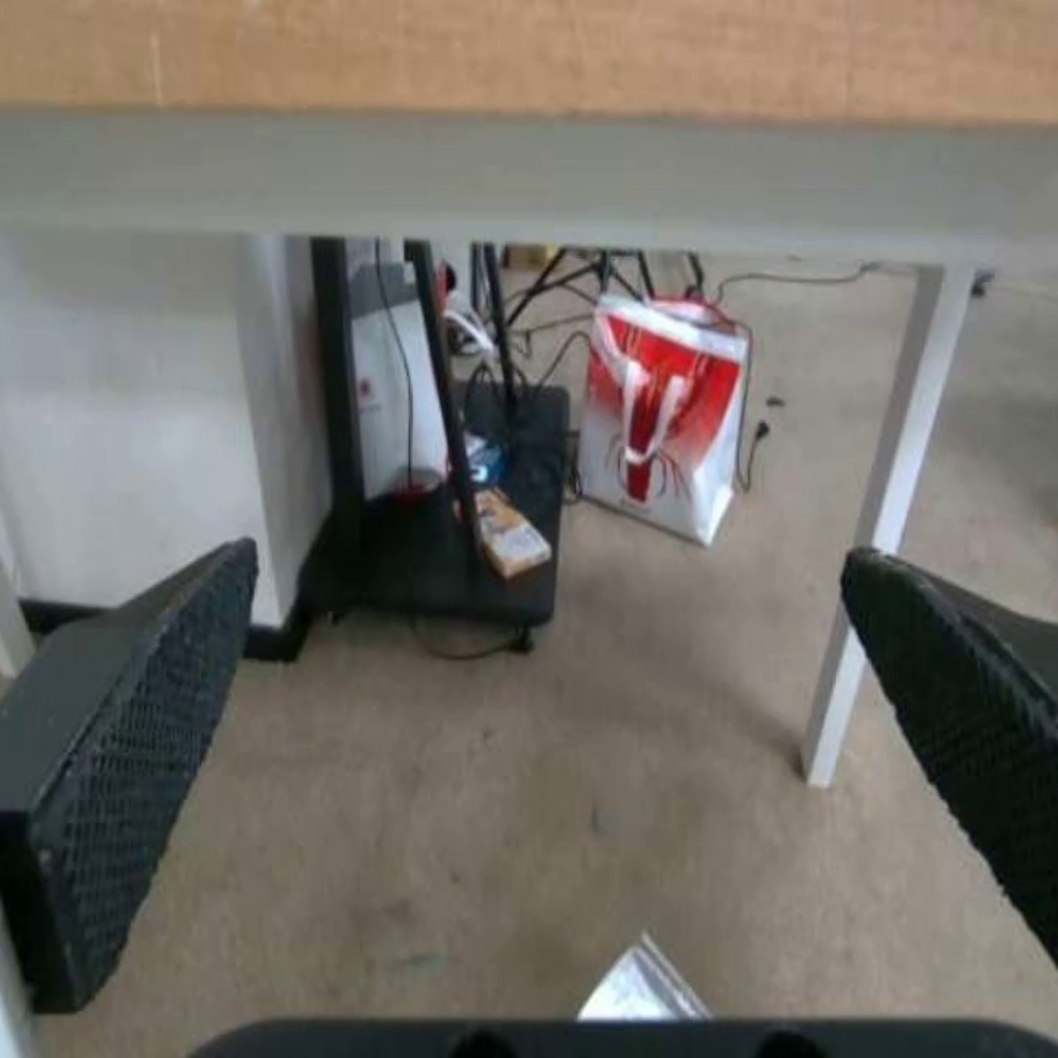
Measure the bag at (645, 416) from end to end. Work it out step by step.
Real span ≈ 28.4 cm
Edges: (586, 409), (738, 427)
Span in pixels = √((738 - 586)² + (427 - 409)²) = 153 px
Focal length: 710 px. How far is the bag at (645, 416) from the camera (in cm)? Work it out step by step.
Depth = focal length · real span / span in pixels = 710 · 28.4 / 153 = 131.8 cm
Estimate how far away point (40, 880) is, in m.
0.065
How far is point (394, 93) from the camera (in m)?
0.154
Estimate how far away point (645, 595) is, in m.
1.262
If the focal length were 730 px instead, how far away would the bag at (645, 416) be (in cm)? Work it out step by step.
Depth = focal length · real span / span in pixels = 730 · 28.4 / 153 = 135.5 cm
